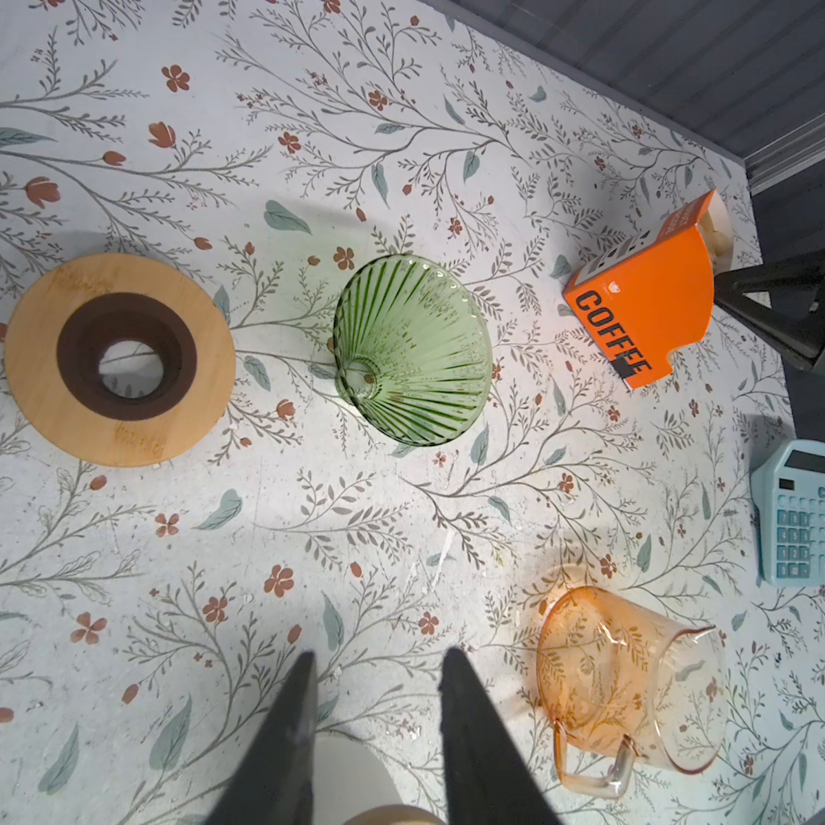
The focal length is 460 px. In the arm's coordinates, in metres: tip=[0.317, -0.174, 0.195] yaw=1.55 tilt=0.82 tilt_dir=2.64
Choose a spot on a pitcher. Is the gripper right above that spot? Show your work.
Pitcher: pixel (632, 685)
Where the gripper would land: (223, 591)
Offset right in the image ≈ 0.250 m
Offset up in the image ≈ -0.062 m
Image right, in the arm's axes = (cos(yaw), sin(yaw)) = (cos(1.55), sin(1.55)) = (0.021, 1.000)
Image up, in the arm's axes = (-sin(yaw), cos(yaw)) = (-1.000, 0.021)
Move = offset right × image right + offset up × image up = 0.250 × (0.021, 1.000) + (-0.062) × (-1.000, 0.021) = (0.067, 0.249) m
Target = tip + move = (0.317, -0.174) + (0.067, 0.249) = (0.384, 0.075) m
Length of the move = √(0.067² + 0.249²) = 0.258 m
Lined up (within 0.02 m)? 0.258 ≥ 0.02, so no
